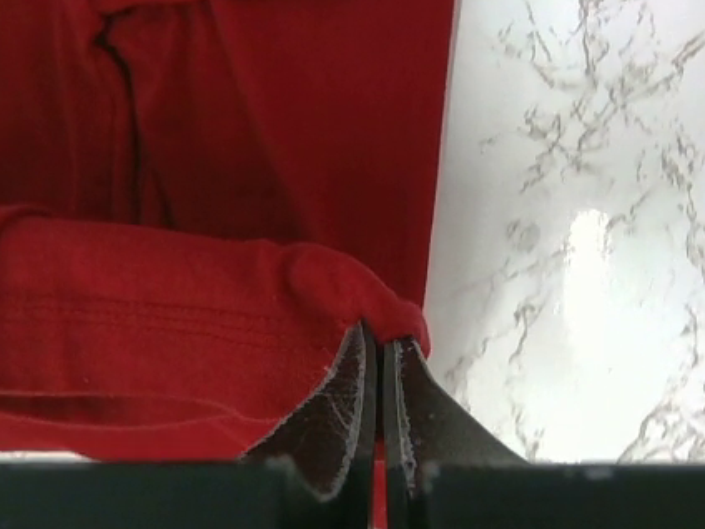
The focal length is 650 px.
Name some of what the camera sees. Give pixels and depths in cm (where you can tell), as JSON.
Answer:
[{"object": "dark crimson t-shirt", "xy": [197, 52], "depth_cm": 24.6}, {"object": "folded-over band", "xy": [113, 335]}, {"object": "marble table", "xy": [660, 185], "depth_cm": 23.1}]

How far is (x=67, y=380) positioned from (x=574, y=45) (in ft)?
0.642

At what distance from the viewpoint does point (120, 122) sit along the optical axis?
0.254 m

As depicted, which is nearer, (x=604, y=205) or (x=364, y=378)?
(x=364, y=378)

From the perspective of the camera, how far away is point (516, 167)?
0.787 ft

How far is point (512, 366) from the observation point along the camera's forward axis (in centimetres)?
25.6

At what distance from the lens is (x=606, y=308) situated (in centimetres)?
24.4

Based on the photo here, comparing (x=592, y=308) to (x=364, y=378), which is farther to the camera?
(x=592, y=308)

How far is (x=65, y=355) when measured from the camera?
0.173 meters

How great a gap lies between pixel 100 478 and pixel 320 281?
120 mm

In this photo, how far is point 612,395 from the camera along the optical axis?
0.821 ft

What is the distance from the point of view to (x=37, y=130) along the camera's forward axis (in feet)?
0.867

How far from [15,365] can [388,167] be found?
13.7 centimetres

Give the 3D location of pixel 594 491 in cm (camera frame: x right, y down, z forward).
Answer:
(1.2, 1.2, 3.2)

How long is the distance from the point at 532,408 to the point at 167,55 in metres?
0.197

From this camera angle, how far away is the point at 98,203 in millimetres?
260

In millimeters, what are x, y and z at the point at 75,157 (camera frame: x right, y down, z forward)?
(-107, -42, 257)
